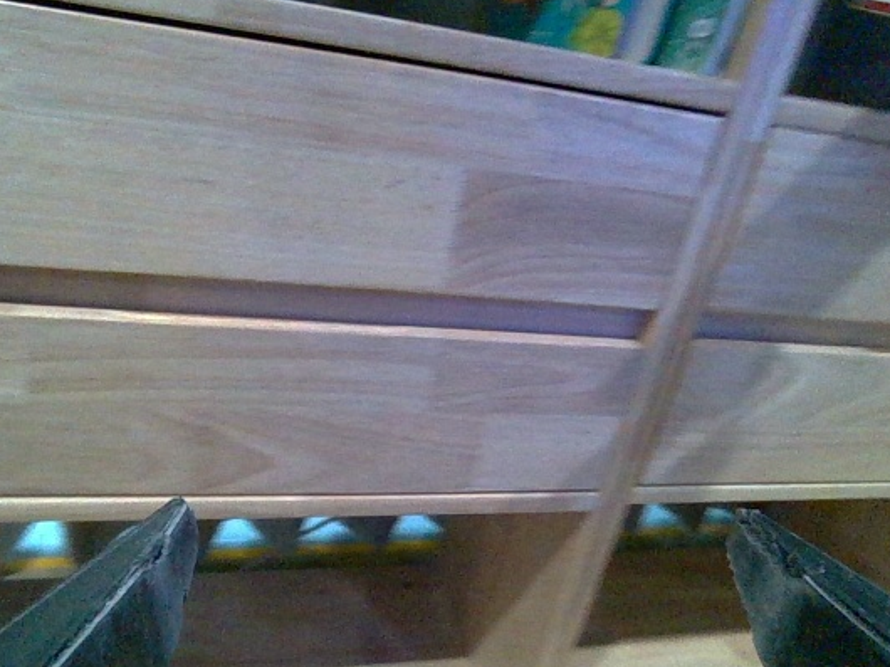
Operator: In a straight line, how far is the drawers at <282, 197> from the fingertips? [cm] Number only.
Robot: 30.8
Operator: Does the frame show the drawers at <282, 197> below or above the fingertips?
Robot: above
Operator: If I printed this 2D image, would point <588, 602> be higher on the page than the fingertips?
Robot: no
